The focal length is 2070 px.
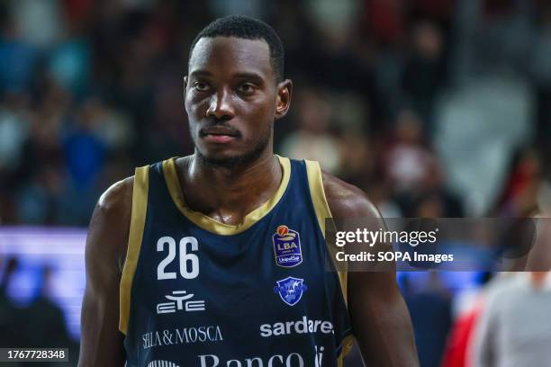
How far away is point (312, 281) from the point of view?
658 centimetres

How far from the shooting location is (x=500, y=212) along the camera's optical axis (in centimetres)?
1700

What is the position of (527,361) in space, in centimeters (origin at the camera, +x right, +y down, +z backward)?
(124, 87, -1020)

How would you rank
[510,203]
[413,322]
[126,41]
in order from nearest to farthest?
[413,322]
[510,203]
[126,41]

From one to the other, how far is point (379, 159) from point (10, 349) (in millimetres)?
10974

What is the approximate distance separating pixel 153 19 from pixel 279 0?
1.33m

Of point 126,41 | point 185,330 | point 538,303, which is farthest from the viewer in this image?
point 126,41

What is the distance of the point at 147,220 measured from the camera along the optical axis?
6.76 m

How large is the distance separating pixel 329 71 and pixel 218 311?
14106 millimetres

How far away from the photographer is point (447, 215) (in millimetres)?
16797

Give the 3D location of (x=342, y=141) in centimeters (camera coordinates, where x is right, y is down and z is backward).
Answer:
(61, -38, -1889)

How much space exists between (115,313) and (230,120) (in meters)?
0.75

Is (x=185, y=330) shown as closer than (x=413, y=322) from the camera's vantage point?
Yes

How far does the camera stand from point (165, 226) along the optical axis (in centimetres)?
675

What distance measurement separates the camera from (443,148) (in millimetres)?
20641

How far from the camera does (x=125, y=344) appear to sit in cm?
671

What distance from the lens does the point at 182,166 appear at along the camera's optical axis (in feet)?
23.3

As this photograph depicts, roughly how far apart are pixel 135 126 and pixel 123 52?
147 cm

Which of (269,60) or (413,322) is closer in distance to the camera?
(269,60)

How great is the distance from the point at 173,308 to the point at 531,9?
1580 centimetres

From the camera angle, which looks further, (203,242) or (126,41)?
(126,41)

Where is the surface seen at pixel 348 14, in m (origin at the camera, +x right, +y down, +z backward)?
(0.77, -1.77, -21.72)

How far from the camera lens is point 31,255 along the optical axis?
12.1 m
